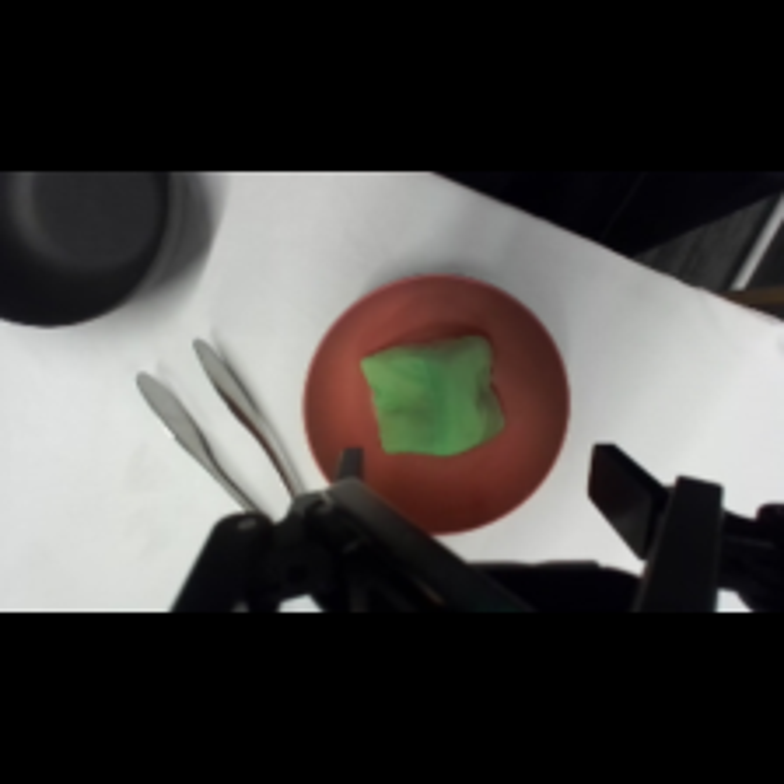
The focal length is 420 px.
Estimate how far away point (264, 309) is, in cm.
32.1
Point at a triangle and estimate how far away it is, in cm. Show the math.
Position in the image: (432, 400)
Edge pixels: (377, 410), (490, 388)
Size in the image = √((490 - 377)² + (410 - 388)²) = 115 px
Actual size ≈ 8.5 cm
Distance = focal length · actual size / size in the image = 420 · 8.5 / 115 = 31.0 cm
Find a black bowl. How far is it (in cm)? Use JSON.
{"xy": [89, 246], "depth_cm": 31.2}
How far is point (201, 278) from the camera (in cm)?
31.7
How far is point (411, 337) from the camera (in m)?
0.316
